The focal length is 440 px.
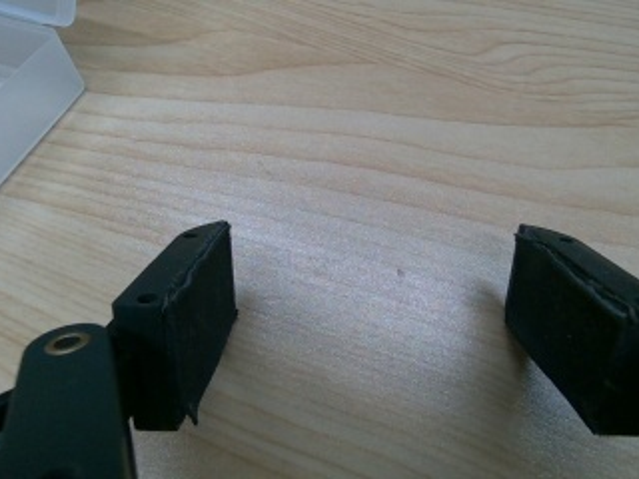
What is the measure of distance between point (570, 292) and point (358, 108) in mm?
88

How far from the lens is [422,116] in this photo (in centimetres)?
13.4

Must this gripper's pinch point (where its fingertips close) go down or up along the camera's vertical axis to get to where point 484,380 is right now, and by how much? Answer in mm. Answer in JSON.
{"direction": "down", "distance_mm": 25}

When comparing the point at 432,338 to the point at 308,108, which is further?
the point at 308,108

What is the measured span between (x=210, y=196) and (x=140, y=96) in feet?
0.157

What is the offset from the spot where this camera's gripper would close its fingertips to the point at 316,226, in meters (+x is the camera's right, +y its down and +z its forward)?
(-0.014, -0.010, 0.005)

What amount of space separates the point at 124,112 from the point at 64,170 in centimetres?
2.6

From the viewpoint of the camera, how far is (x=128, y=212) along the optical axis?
121mm

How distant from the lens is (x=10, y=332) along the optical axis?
106 millimetres

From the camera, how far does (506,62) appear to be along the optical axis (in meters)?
0.145

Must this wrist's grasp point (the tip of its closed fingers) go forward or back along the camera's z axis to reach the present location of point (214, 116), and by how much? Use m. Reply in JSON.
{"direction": "forward", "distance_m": 0.025}

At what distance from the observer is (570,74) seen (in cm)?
14.1

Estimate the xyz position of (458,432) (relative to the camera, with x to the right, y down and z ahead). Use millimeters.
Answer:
(30, 41, 92)

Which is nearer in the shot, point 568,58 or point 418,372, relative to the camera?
point 418,372

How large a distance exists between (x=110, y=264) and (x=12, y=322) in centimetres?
2.5

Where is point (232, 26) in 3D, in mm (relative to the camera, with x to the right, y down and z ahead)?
(-31, -77, 157)

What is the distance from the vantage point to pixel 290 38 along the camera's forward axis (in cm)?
15.3

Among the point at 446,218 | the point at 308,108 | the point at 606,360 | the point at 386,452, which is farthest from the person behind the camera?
the point at 308,108

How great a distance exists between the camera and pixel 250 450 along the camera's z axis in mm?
92

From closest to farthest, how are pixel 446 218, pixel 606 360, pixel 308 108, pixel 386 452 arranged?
pixel 606 360
pixel 386 452
pixel 446 218
pixel 308 108

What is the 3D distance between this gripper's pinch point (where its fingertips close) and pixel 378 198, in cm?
2.0

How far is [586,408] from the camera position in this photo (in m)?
0.068

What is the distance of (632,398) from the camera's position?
63 mm

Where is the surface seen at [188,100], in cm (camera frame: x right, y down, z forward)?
(-4.2, -4.4, 14.0)

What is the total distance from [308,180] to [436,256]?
0.041 metres

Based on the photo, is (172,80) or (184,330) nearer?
(184,330)

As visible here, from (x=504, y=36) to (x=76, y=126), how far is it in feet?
0.479
